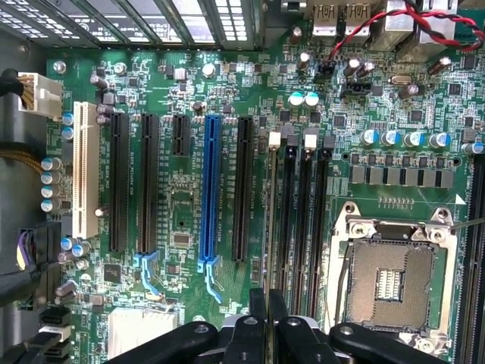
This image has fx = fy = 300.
Is the square metal processor socket at (x=394, y=277)'s width under 0.8 in? Write 1 for yes and 0 for no.
0

How far is the square metal processor socket at (x=394, y=277) from where the picture was taken? Report lengths in inches.
7.4

